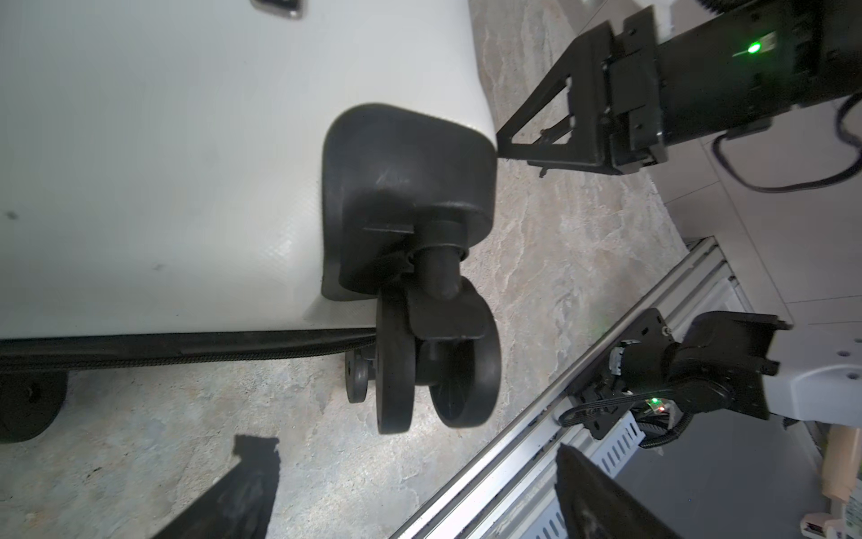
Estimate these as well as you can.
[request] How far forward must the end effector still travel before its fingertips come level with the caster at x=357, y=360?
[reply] 5.5 inches
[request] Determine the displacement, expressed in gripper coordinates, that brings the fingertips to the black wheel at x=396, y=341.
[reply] 0.3 inches to the left / 1.0 inches up / 0.9 inches forward
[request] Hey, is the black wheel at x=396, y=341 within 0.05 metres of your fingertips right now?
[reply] Yes
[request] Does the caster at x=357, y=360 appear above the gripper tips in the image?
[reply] Yes
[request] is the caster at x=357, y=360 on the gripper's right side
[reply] No
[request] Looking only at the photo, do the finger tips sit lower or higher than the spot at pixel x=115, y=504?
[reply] Higher
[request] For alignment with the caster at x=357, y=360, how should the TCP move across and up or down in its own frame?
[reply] 1.9 inches to the left / 3.1 inches down
